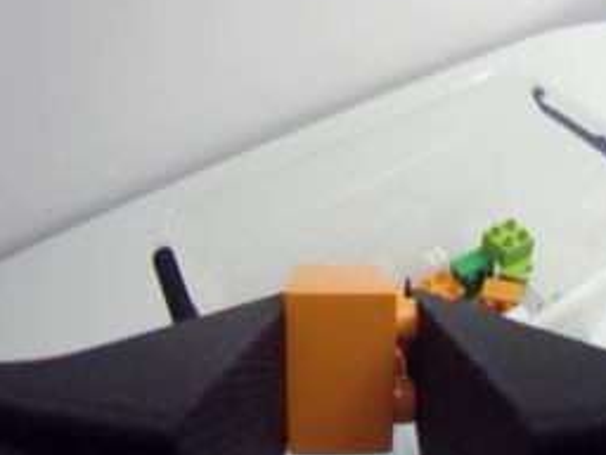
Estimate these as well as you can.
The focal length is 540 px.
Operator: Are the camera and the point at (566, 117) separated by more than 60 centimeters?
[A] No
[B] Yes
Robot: [A]
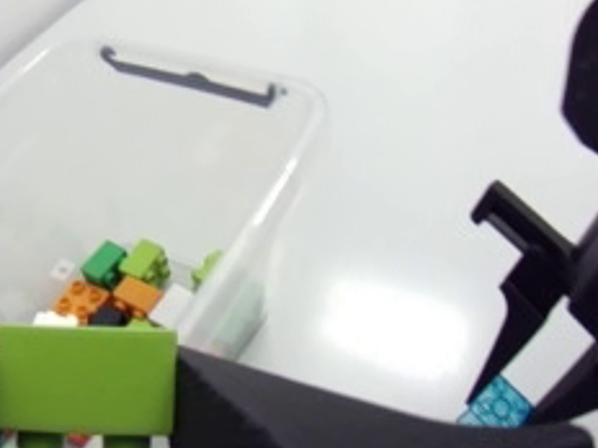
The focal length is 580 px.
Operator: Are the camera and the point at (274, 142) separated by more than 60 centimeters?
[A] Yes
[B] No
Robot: [B]
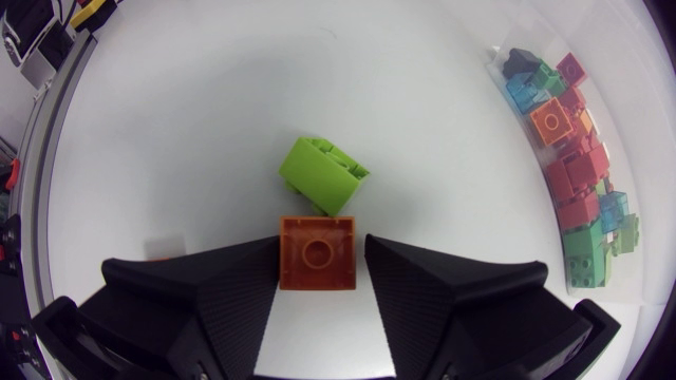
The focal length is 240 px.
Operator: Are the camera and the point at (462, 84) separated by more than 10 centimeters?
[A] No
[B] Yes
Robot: [B]
